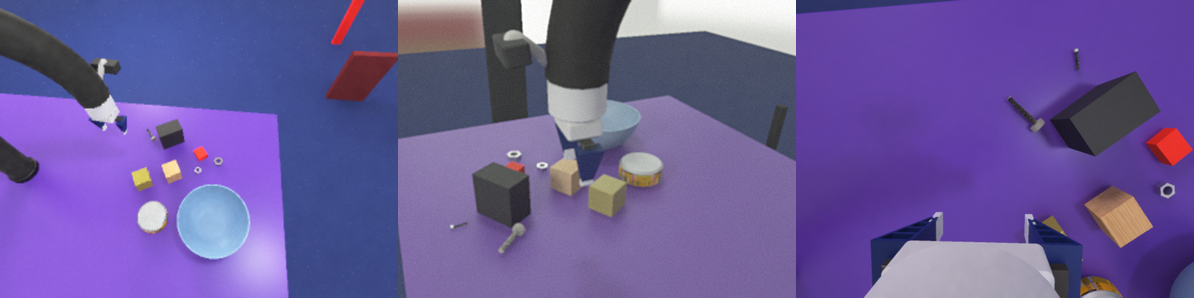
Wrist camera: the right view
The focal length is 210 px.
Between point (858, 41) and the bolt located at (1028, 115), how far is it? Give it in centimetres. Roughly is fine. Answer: Best guess: 24 centimetres.
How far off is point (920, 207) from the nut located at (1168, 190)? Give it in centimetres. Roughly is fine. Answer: Estimated: 35 centimetres.
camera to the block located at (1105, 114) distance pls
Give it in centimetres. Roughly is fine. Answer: Estimated at 21 centimetres.
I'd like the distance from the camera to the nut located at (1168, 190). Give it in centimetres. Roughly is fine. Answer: Maybe 30 centimetres.
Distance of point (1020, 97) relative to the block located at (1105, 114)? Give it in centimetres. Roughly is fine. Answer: Straight line: 11 centimetres.
